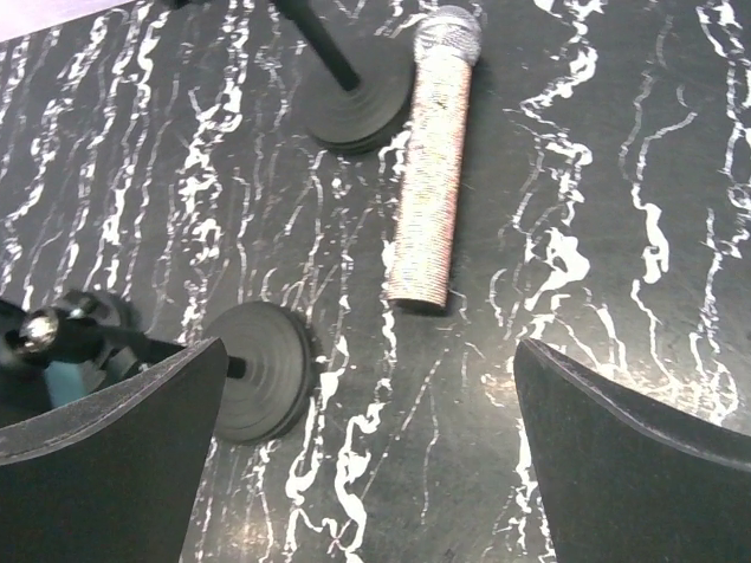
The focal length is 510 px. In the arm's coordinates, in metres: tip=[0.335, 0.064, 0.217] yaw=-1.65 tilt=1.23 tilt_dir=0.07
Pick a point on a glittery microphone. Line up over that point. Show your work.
Glittery microphone: at (432, 174)
Spot straight below the gripper: (502, 414)
Error right in the picture: about -0.027 m
Error up in the picture: about 0.157 m
Picture right, in the arm's axes = (cos(yaw), sin(yaw)) = (cos(-1.65), sin(-1.65)) = (-0.079, -0.997)
Picture up, in the arm's axes = (-sin(yaw), cos(yaw)) = (0.997, -0.079)
Move = error right * picture right + error up * picture up = -0.027 * (-0.079, -0.997) + 0.157 * (0.997, -0.079) = (0.159, 0.015) m
New position = tip + move = (0.335, 0.064) + (0.159, 0.015) = (0.494, 0.079) m
Distance to move = sqrt(0.159^2 + 0.015^2) = 0.160 m
Lined up before moving (within 0.02 m)? 0.160 >= 0.02, so no
